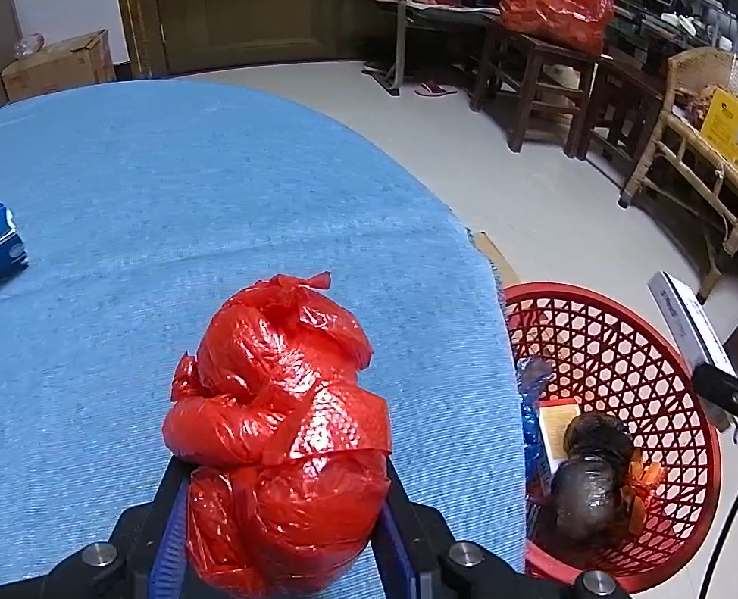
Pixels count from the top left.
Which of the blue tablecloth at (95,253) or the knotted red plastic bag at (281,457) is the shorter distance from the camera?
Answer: the knotted red plastic bag
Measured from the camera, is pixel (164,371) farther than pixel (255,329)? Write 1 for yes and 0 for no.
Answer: 1
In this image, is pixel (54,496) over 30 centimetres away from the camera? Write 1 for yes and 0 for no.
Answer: 0
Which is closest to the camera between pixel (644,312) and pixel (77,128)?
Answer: pixel (77,128)
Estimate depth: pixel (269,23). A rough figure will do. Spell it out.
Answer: two hundred eighteen centimetres
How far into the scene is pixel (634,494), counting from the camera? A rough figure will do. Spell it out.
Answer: thirty centimetres
